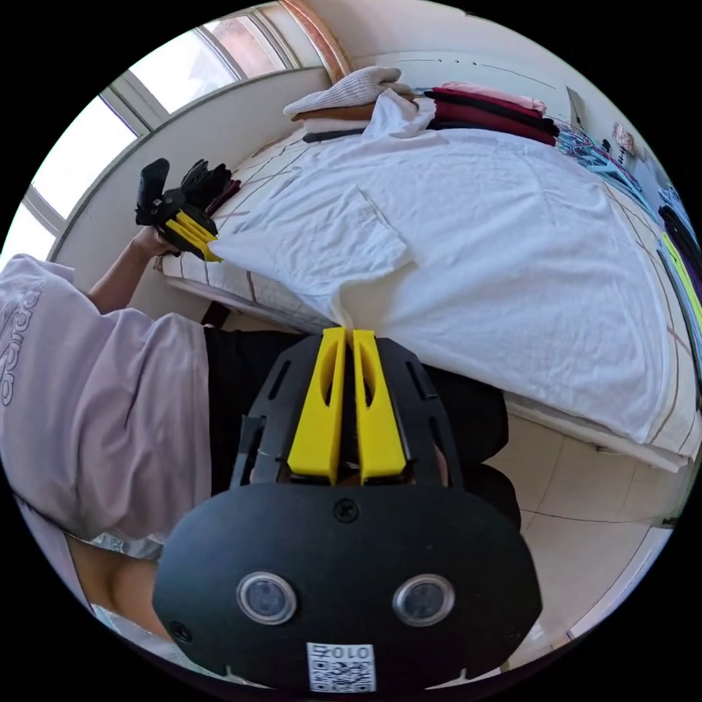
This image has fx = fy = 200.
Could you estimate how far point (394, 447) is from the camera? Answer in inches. Maybe 2.6 in.
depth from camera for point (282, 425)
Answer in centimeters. The depth is 7.0 cm.
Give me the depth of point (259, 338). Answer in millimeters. The camera is 295 mm from point (259, 338).
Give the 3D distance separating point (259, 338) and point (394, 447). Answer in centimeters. Estimated: 28.4 cm.
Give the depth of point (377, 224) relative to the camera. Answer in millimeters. I'd say 232 mm.
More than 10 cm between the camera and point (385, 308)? Yes.
